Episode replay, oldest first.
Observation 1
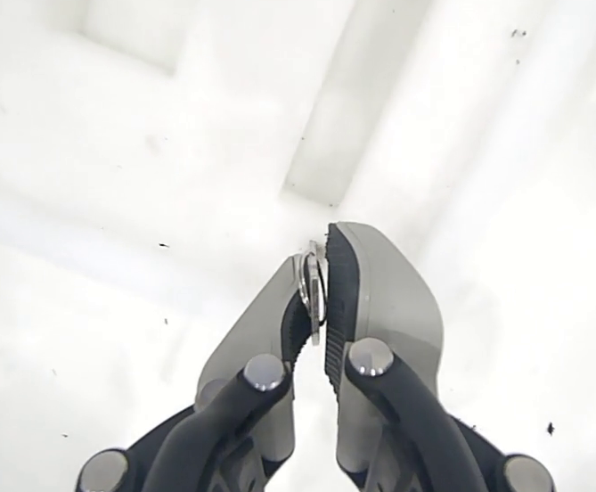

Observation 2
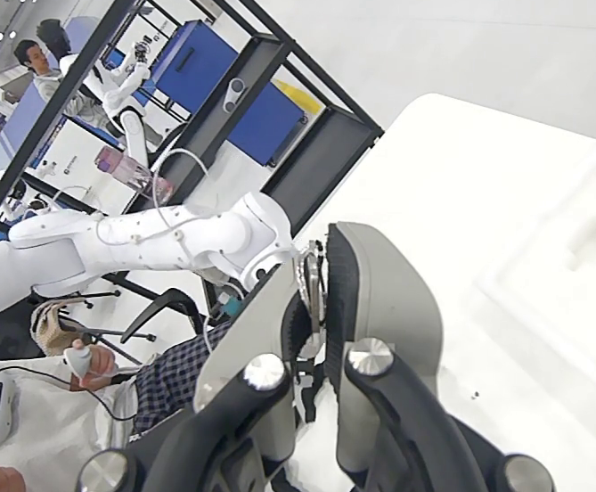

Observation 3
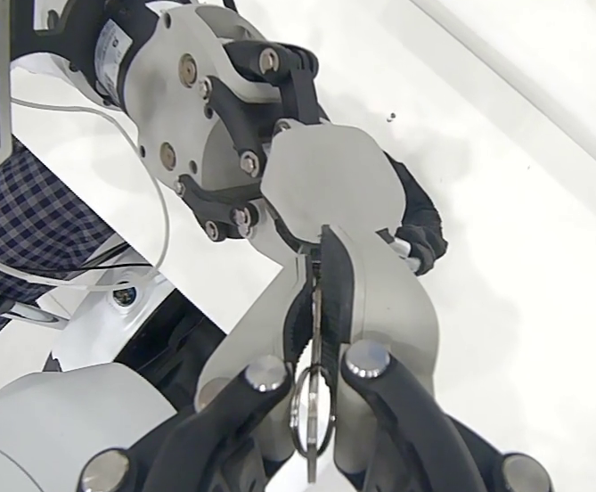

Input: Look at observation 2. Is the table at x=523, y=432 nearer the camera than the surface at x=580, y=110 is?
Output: Yes
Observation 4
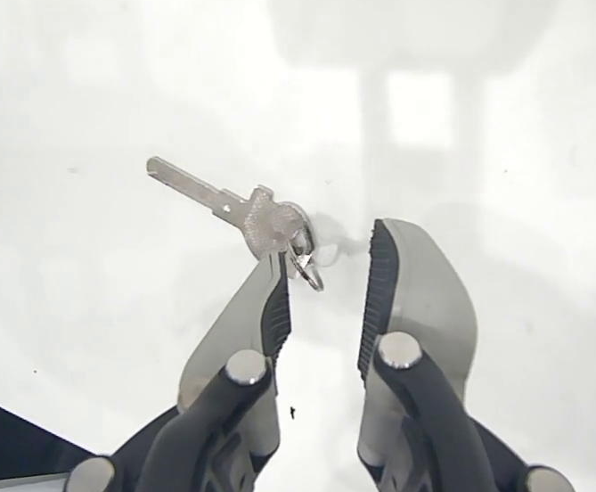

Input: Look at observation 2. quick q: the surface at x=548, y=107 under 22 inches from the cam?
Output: No
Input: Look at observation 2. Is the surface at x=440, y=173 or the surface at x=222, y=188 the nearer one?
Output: Out of the surface at x=440, y=173 and the surface at x=222, y=188, closest to the camera is the surface at x=440, y=173.
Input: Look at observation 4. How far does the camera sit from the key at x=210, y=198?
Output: The depth at the key at x=210, y=198 is 6.1 inches.
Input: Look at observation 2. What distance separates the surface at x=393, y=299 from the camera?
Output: The estimated depth of the surface at x=393, y=299 from the camera is 3.8 inches.
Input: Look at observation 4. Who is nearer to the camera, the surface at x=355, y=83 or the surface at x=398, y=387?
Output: Of the surface at x=355, y=83 and the surface at x=398, y=387, the camera is closer to the surface at x=398, y=387.
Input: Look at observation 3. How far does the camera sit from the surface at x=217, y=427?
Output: The surface at x=217, y=427 appears at a camera distance of 2.9 inches.
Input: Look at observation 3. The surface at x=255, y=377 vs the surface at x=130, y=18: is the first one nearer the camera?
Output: Yes
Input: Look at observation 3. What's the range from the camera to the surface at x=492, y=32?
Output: The photo places the surface at x=492, y=32 at a depth of 13.5 inches.
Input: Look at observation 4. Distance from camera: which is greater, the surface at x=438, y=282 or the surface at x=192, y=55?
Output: Looking at the surface at x=438, y=282 and the surface at x=192, y=55, the one further back is the surface at x=192, y=55.
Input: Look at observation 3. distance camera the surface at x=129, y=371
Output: The z-distance from the camera to the surface at x=129, y=371 is 20.3 inches.
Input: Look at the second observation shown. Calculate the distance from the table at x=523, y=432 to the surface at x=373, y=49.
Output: A straight line from the table at x=523, y=432 to the surface at x=373, y=49 would be 94.5 inches long.
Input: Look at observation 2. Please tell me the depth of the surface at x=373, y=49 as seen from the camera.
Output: The surface at x=373, y=49 has a depth from the camera of 94.2 inches.
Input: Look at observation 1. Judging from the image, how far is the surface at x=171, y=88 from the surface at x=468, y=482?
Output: The real-world distance between the surface at x=171, y=88 and the surface at x=468, y=482 is approximately 6.2 inches.
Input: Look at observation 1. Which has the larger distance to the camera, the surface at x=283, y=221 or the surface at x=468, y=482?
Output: Ranking the surface at x=283, y=221 and the surface at x=468, y=482 by depth, the farther comes out as the surface at x=283, y=221.
